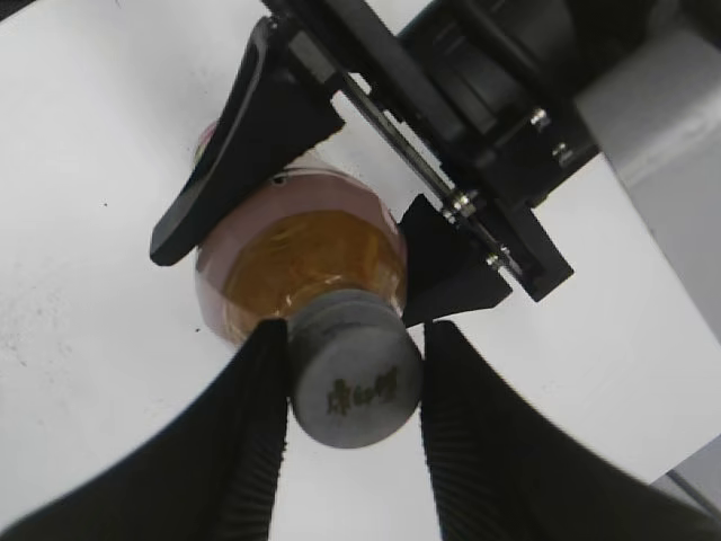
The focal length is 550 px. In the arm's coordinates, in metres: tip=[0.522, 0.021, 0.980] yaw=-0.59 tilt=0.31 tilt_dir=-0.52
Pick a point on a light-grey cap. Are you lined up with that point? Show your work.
Light-grey cap: at (354, 375)
Going straight down, the gripper lands at: (357, 365)
Gap right in the image ~ -0.004 m
Gap up in the image ~ 0.006 m
Image right, in the arm's axes = (cos(yaw), sin(yaw)) = (cos(-0.59), sin(-0.59)) = (0.831, -0.556)
Image up, in the arm's axes = (-sin(yaw), cos(yaw)) = (0.556, 0.831)
Move = gap right * image right + gap up * image up = -0.004 * (0.831, -0.556) + 0.006 * (0.556, 0.831) = (0.000, 0.007) m
New position = tip + move = (0.522, 0.021) + (0.000, 0.007) = (0.522, 0.028) m
Distance to move = sqrt(0.000**2 + 0.007**2) = 0.007 m
Lined up (within 0.02 m)? 0.007 < 0.02, so yes
